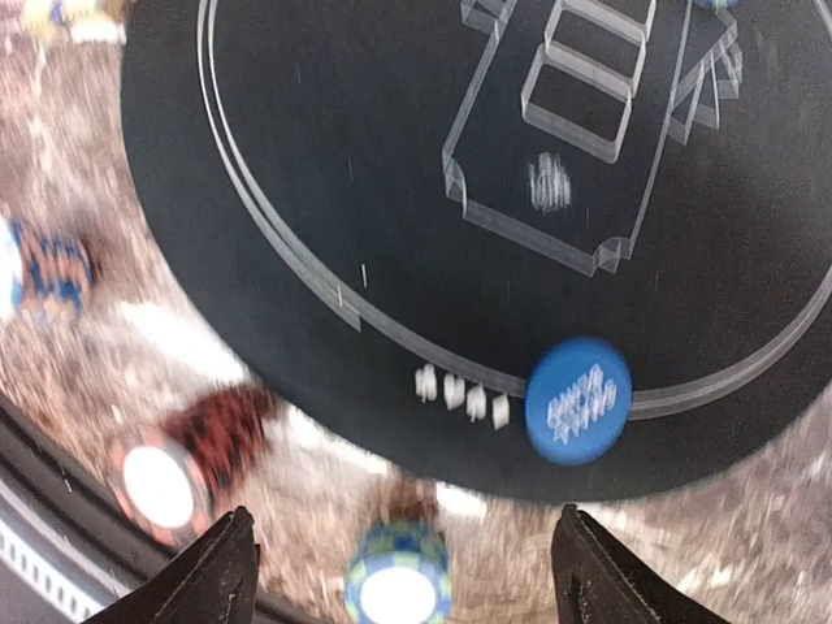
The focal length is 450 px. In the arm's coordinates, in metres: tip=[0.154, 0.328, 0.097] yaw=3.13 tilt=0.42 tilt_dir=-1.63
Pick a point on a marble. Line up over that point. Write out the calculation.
Marble: at (741, 538)
Where the gripper would land: (402, 436)
Offset right in the image ≈ 0.193 m
Offset up in the image ≈ -0.082 m
Image right, in the arm's axes = (cos(yaw), sin(yaw)) = (cos(3.13), sin(3.13)) = (-1.000, 0.012)
Image up, in the arm's axes = (-sin(yaw), cos(yaw)) = (-0.012, -1.000)
Move = offset right · image right + offset up · image up = 0.193 · (-1.000, 0.012) + (-0.082) · (-0.012, -1.000) = (-0.192, 0.084) m
New position = tip + move = (0.154, 0.328) + (-0.192, 0.084) = (-0.038, 0.412) m
Distance to move = √((-0.192)² + 0.084²) = 0.210 m
Already lined up (within 0.02 m)? 0.210 ≥ 0.02, so no
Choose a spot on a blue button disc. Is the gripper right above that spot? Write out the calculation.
Blue button disc: at (579, 393)
Where the gripper would land: (402, 436)
Offset right in the image ≈ 0.072 m
Offset up in the image ≈ 0.016 m
Image right, in the arm's axes = (cos(yaw), sin(yaw)) = (cos(3.13), sin(3.13)) = (-1.000, 0.012)
Image up, in the arm's axes = (-sin(yaw), cos(yaw)) = (-0.012, -1.000)
Move = offset right · image right + offset up · image up = 0.072 · (-1.000, 0.012) + 0.016 · (-0.012, -1.000) = (-0.072, -0.015) m
New position = tip + move = (0.154, 0.328) + (-0.072, -0.015) = (0.082, 0.313) m
Distance to move = √((-0.072)² + (-0.015)²) = 0.074 m
Lined up (within 0.02 m)? 0.074 ≥ 0.02, so no
